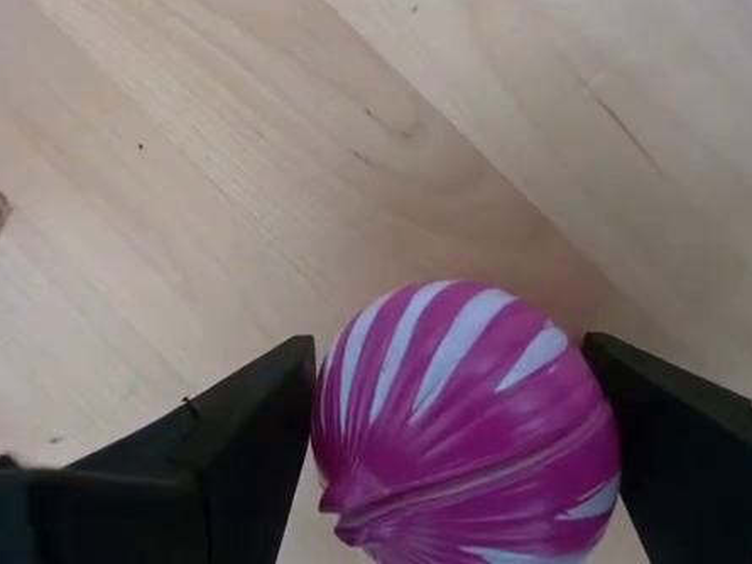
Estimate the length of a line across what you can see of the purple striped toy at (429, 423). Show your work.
Physical span: about 4.7 cm
Edges: (313, 423), (614, 423)
Span in pixels = 614 - 313 = 301 px
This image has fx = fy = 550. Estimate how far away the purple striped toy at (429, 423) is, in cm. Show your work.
Distance = focal length * physical span / span in pixels = 550 * 4.7 / 301 = 8.6 cm
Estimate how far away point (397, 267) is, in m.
0.117
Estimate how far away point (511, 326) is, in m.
0.085
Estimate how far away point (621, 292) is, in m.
0.105
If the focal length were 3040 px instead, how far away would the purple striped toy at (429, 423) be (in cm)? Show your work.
Distance = focal length * physical span / span in pixels = 3040 * 4.7 / 301 = 47.5 cm
